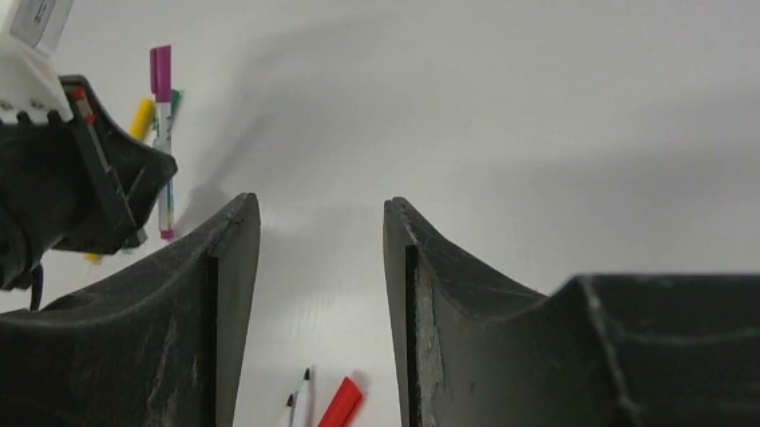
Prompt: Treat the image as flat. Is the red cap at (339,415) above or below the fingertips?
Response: below

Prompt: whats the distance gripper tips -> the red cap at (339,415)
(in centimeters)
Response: 19.5cm

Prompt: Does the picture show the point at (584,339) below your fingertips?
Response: yes

